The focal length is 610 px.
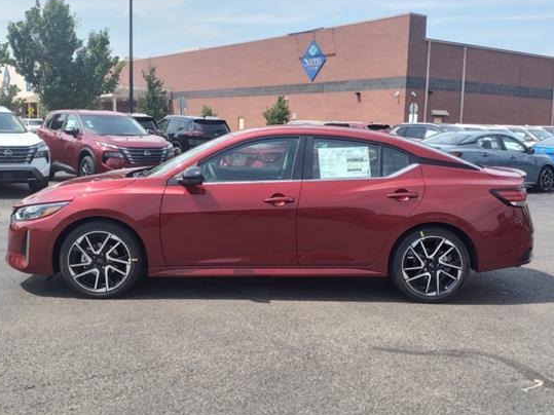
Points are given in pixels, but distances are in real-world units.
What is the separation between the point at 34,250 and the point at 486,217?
3.96 metres

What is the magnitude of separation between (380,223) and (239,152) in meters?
1.38

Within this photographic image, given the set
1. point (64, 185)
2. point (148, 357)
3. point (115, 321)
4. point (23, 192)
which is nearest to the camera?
point (148, 357)

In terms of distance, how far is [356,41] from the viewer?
3898 cm

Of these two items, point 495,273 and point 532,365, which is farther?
point 495,273

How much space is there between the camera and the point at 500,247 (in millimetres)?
5419

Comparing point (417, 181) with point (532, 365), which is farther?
point (417, 181)

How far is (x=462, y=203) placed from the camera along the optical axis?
5342 mm

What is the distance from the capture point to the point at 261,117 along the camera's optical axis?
48036 millimetres

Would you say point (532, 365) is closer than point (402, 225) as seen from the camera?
Yes

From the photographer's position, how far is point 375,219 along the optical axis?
5286 mm

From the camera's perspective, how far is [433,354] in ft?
13.7

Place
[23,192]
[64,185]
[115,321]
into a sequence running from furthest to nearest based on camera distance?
[23,192], [64,185], [115,321]

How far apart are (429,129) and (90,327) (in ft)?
58.3

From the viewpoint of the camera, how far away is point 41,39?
120 feet

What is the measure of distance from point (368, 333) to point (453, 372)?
32.1 inches

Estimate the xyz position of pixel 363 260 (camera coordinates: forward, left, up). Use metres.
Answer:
(5.35, -0.75, -0.46)

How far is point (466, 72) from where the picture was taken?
39520 millimetres

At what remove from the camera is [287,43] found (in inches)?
1765

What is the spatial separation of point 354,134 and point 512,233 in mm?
1655

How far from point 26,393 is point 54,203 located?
7.16 feet

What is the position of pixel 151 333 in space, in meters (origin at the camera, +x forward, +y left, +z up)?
(4.50, 0.93, -0.93)

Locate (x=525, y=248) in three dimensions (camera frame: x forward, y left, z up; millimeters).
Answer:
(5529, -2236, -365)
